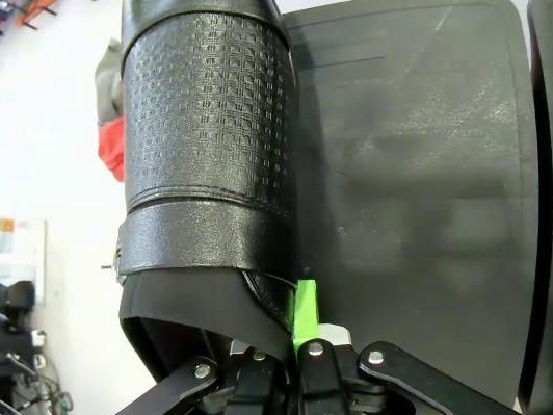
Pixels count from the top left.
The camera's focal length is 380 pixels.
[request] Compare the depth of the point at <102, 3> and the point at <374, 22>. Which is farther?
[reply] point at <102, 3>
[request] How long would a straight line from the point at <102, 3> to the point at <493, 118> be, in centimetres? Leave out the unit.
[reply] 265.3
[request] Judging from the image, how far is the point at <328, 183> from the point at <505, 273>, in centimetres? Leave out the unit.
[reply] 10.7
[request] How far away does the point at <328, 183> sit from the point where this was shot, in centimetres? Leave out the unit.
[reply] 20.3
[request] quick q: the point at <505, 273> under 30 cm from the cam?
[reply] yes
